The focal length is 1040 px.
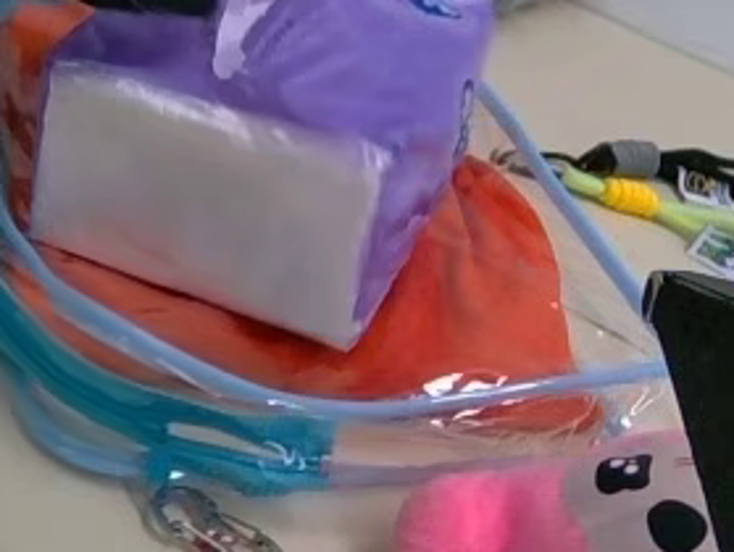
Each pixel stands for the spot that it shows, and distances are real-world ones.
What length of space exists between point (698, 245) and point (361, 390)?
24.5 centimetres

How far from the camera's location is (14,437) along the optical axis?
0.805 ft

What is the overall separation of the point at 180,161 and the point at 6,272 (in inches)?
2.10

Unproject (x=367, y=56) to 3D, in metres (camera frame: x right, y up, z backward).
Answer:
(0.000, 0.058, -0.275)

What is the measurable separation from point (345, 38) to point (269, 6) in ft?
0.07

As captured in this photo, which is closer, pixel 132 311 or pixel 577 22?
pixel 132 311

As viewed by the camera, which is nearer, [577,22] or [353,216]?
[353,216]

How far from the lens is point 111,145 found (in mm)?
264

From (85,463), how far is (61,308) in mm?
38

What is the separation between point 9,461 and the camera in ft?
0.78

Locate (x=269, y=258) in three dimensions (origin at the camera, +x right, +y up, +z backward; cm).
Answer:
(-2.6, 0.5, -27.5)

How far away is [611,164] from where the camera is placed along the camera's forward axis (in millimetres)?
507

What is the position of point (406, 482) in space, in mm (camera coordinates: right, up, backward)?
(9, -53, -275)

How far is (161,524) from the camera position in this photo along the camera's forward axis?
0.24 m

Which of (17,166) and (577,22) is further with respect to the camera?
(577,22)

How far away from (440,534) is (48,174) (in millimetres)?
137

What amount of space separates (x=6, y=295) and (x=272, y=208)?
2.76 inches

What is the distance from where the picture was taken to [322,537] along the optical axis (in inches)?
9.92

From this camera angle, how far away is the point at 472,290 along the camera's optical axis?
32.6 cm

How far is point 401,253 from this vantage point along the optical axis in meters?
0.29

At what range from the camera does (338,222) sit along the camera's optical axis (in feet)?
0.87
